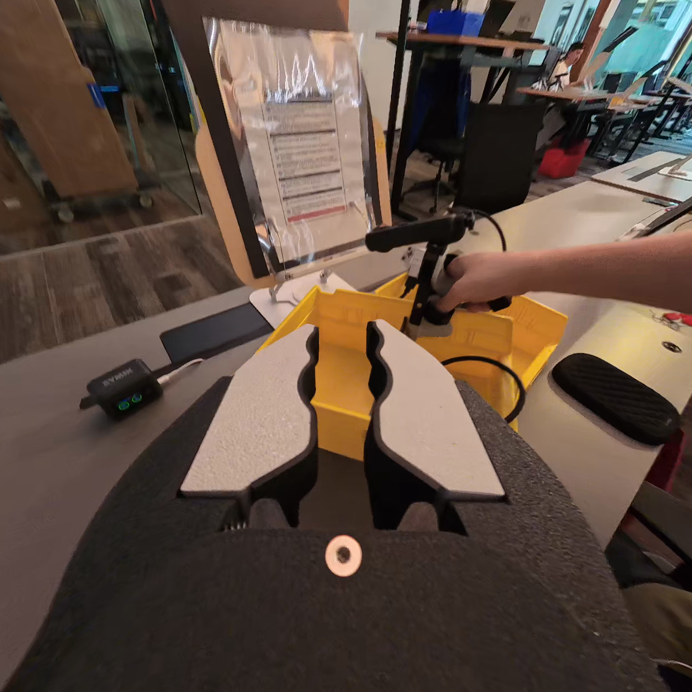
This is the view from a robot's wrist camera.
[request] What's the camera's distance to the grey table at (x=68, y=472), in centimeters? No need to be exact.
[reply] ~40 centimeters
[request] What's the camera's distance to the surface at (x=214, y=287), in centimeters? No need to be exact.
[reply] ~191 centimeters
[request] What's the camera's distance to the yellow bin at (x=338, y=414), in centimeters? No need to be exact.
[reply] ~29 centimeters
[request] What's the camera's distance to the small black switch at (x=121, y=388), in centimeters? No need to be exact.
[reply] ~43 centimeters
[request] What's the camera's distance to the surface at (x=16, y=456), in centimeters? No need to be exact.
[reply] ~41 centimeters
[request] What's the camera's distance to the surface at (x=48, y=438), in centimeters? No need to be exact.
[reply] ~43 centimeters
